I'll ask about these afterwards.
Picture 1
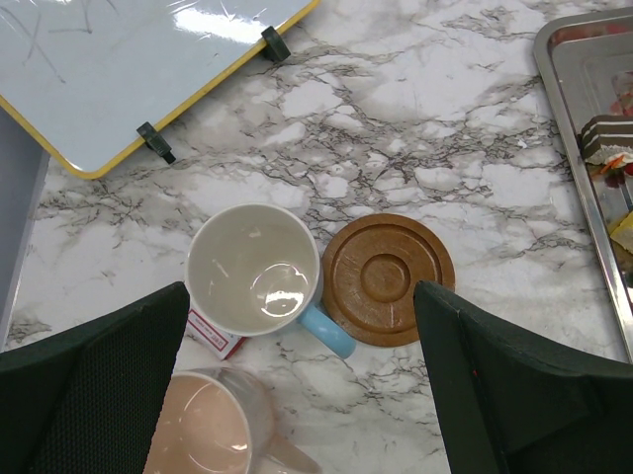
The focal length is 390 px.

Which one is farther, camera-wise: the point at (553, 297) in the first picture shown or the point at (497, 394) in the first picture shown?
the point at (553, 297) in the first picture shown
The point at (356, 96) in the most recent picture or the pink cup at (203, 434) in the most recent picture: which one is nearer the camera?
the pink cup at (203, 434) in the most recent picture
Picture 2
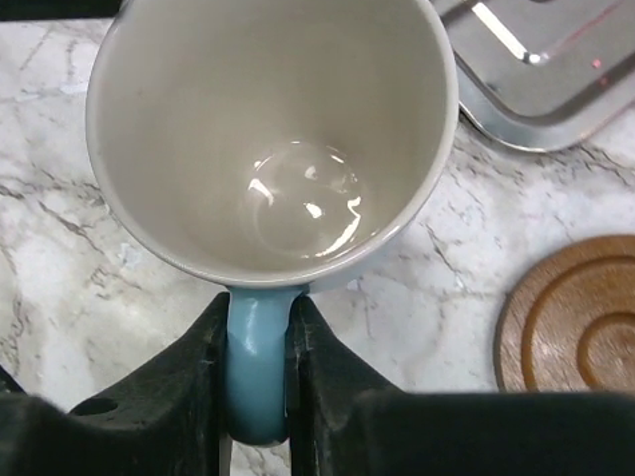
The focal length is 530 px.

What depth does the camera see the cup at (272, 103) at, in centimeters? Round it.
16 centimeters
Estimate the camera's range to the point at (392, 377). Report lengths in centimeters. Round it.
25 centimeters
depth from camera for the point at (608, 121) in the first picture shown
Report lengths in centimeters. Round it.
31 centimeters
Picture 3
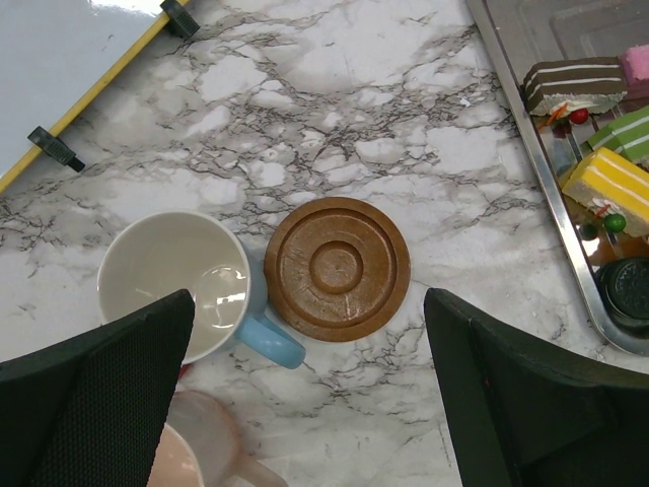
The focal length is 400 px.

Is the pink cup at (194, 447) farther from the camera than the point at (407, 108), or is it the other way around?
the point at (407, 108)
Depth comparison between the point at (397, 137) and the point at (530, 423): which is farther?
the point at (397, 137)
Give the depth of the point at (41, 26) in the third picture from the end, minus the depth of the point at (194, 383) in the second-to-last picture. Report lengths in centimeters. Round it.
23 centimeters
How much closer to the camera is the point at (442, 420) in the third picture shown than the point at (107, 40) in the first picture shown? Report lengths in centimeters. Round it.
5 centimeters
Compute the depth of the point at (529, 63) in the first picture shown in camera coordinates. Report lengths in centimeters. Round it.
37 centimeters
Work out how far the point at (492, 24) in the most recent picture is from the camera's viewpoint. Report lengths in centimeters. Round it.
34 centimeters
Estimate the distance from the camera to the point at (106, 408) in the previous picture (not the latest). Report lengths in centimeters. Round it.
7 centimeters
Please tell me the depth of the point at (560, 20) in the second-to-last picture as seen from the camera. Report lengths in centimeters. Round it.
27 centimeters
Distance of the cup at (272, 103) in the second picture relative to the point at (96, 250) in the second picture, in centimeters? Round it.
15 centimeters
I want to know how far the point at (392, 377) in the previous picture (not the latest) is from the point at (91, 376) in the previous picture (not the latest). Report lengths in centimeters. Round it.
15 centimeters
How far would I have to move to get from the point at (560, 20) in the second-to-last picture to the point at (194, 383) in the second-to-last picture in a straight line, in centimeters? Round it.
27 centimeters
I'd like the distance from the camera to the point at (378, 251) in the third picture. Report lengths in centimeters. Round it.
30 centimeters
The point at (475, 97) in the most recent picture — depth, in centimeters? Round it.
33 centimeters
